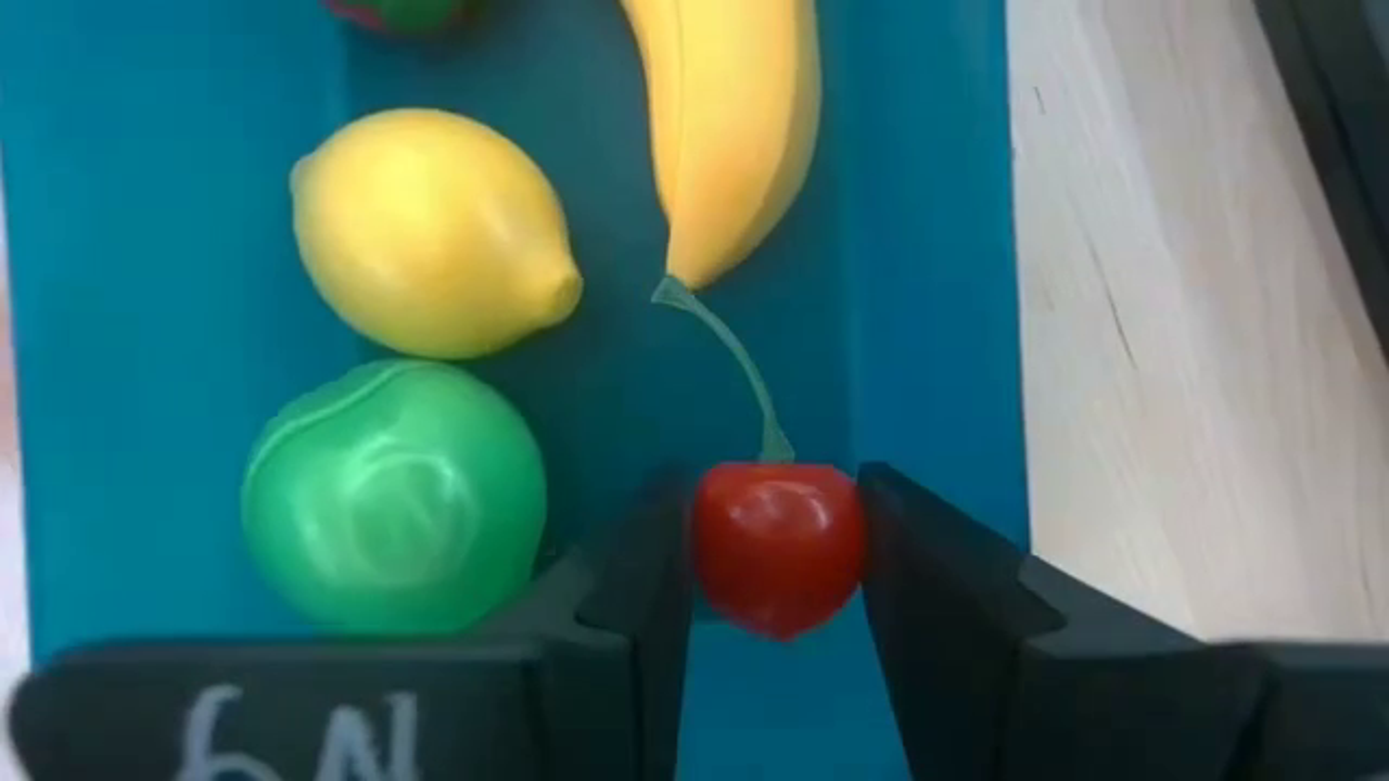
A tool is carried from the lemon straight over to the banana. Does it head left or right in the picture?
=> Right
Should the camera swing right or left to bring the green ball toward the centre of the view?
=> Left
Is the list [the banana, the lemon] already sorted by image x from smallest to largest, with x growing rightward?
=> No
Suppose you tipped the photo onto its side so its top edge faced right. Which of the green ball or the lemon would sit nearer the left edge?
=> The green ball
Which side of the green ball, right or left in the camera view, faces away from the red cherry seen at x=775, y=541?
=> Left
